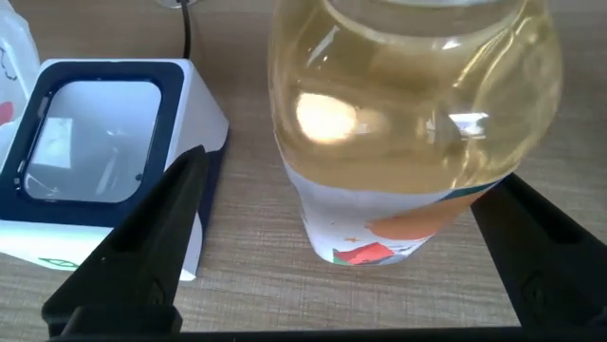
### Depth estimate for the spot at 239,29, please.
27.2 centimeters, roughly.

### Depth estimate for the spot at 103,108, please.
16.0 centimeters, roughly.

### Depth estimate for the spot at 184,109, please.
15.1 centimeters, roughly.

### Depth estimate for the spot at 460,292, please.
16.4 centimeters, roughly.

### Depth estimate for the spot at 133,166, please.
14.7 centimeters, roughly.

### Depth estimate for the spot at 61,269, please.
18.1 centimeters, roughly.

